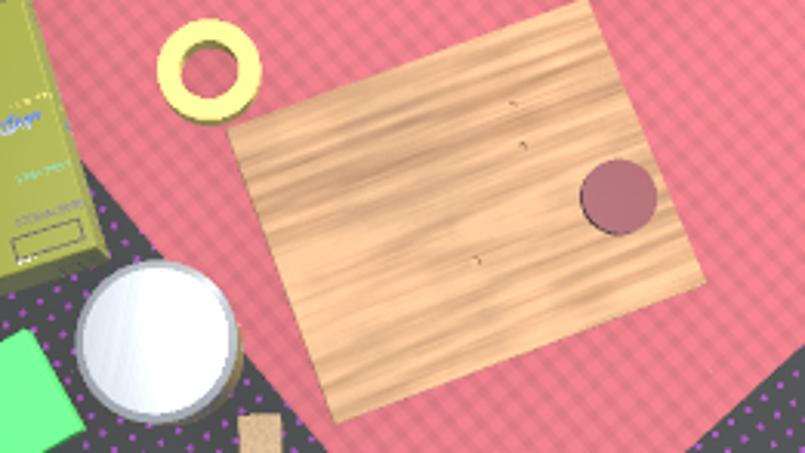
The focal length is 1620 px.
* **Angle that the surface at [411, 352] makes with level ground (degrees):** 0
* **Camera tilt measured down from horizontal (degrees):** 81
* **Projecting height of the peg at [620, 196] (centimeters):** 0.8
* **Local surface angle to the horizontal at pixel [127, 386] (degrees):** 1
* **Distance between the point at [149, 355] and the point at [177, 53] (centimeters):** 18.7
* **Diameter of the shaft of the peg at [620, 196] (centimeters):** 3.9
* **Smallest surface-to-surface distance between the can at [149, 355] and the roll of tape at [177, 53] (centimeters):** 8.5
